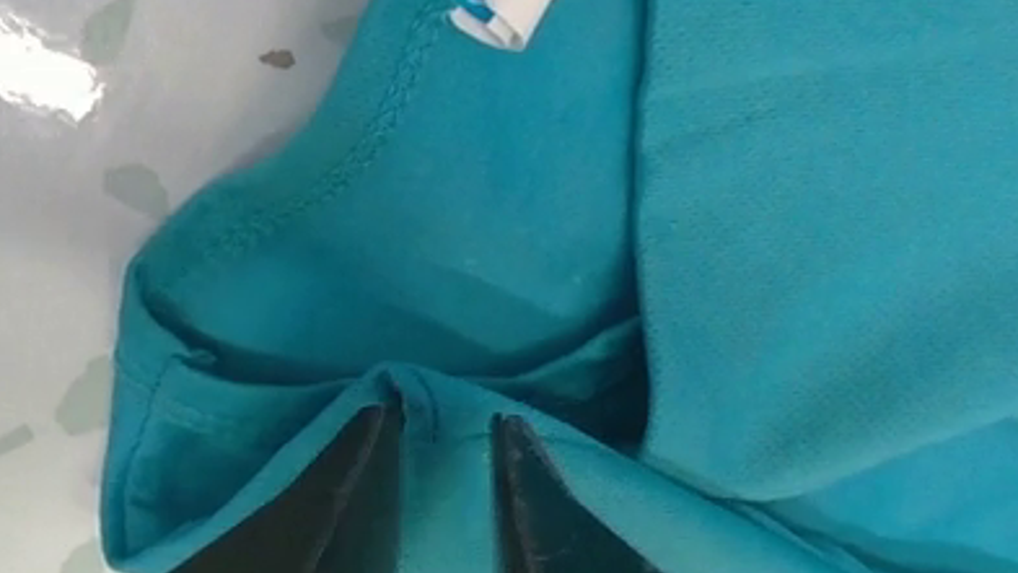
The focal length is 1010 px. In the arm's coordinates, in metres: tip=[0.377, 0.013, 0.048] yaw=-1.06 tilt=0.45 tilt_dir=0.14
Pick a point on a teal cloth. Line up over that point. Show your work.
Teal cloth: at (871, 229)
Where the gripper would land: (417, 326)
Error right in the picture ≈ 0.080 m
Error up in the picture ≈ 0.017 m
Picture right, in the arm's axes = (cos(yaw), sin(yaw)) = (cos(-1.06), sin(-1.06)) = (0.489, -0.872)
Picture up, in the arm's axes = (-sin(yaw), cos(yaw)) = (0.872, 0.489)
Move = error right × picture right + error up × picture up = 0.080 × (0.489, -0.872) + 0.017 × (0.872, 0.489) = (0.054, -0.061) m
Goal = tip + move = (0.377, 0.013) + (0.054, -0.061) = (0.431, -0.048) m
Distance to move = √(0.054² + (-0.061)²) = 0.081 m
Lined up to begin with (within 0.02 m)? 0.081 ≥ 0.02, so no
